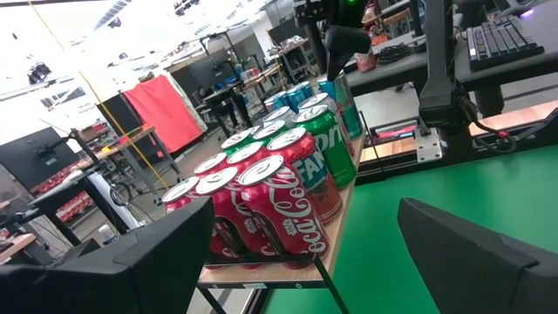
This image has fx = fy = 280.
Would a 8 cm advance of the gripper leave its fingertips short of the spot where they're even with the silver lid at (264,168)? Yes
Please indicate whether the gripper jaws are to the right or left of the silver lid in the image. Right
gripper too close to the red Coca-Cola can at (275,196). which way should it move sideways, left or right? Right
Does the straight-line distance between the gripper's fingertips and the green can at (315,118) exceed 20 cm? Yes
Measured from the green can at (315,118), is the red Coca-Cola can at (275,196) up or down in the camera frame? Down
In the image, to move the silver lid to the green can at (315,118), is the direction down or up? Up
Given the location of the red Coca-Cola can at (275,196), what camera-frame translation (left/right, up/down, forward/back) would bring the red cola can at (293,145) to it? Left: 2.0 cm, then down: 5.3 cm, then back: 5.7 cm
